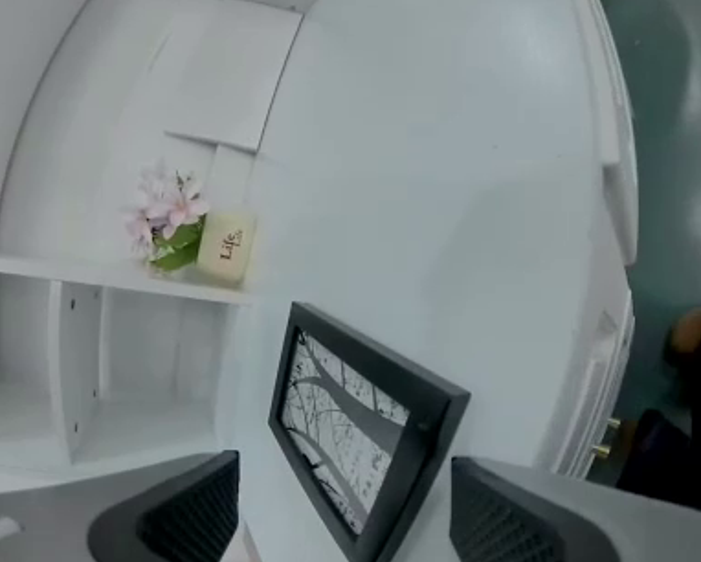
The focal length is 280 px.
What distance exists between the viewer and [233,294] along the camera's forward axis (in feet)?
1.160

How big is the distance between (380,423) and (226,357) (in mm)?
374

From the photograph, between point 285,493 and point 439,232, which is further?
point 285,493

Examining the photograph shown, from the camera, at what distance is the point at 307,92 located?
0.352 meters

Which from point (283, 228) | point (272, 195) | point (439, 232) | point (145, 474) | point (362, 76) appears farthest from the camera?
point (272, 195)

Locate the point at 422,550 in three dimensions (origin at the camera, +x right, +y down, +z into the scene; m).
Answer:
(0.033, 0.116, 0.086)

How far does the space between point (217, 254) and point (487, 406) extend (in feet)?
1.344

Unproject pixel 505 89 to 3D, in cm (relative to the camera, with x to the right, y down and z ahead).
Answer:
(6.8, -8.7, 10.5)

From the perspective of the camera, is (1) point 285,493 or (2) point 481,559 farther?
(1) point 285,493

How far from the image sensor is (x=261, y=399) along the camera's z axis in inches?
10.61

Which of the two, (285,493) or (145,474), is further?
(285,493)

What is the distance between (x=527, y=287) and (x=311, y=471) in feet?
0.547

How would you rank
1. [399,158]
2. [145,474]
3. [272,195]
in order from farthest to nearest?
[272,195], [399,158], [145,474]

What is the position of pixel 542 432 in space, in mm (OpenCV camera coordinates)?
(62, 46, 70)

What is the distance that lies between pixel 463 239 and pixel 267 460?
10.48 inches

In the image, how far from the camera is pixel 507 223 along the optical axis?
9.7 cm

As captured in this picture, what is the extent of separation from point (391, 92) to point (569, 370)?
0.640 ft

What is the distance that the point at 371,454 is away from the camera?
115 millimetres

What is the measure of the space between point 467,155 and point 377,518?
172 mm

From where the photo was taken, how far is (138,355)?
46.8 cm

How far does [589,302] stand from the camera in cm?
7.0

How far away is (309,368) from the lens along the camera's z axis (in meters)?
0.180

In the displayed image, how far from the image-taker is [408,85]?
165 millimetres
